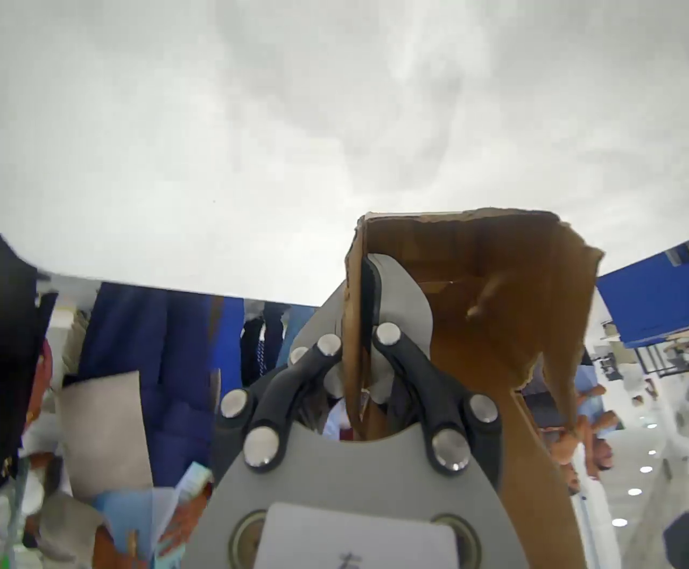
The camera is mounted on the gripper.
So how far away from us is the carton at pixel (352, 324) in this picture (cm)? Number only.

9.3

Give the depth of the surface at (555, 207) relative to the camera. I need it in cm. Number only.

33.2

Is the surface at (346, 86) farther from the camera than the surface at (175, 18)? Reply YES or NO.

YES

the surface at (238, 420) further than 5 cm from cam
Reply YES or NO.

YES

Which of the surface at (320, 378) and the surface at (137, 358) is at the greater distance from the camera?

surface at (137, 358)

